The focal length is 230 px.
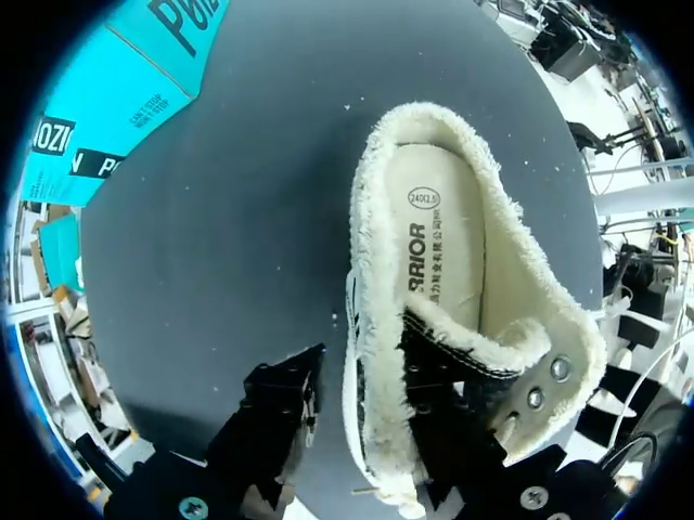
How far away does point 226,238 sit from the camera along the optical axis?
14.0 cm

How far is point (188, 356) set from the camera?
0.475 feet

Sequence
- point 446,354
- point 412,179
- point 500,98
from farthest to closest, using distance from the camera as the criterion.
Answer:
point 500,98 > point 412,179 > point 446,354

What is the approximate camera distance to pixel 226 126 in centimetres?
13.6

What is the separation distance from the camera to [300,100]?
0.134m

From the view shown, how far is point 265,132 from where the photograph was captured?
0.136 metres

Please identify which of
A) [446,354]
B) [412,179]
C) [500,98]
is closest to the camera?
[446,354]

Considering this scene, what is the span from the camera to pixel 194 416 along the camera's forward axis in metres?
0.148

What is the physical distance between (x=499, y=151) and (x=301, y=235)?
0.161 meters

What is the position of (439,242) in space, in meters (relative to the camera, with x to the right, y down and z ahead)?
(0.044, -0.013, 0.112)

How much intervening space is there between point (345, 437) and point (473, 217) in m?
0.181

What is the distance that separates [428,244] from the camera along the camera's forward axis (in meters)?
0.112

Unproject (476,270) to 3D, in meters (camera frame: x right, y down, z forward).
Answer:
(0.064, 0.002, 0.108)

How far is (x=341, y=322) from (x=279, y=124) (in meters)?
0.145

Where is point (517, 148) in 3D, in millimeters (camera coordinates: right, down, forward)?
(135, -97, 134)

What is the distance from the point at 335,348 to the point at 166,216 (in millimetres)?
172

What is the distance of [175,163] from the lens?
0.450 ft

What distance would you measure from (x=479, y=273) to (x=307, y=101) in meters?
0.163

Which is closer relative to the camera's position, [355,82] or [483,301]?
[483,301]

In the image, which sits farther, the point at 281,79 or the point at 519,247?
the point at 281,79

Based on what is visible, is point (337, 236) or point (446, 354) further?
point (337, 236)

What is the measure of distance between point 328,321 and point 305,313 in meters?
0.015

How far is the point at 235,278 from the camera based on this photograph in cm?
14.1
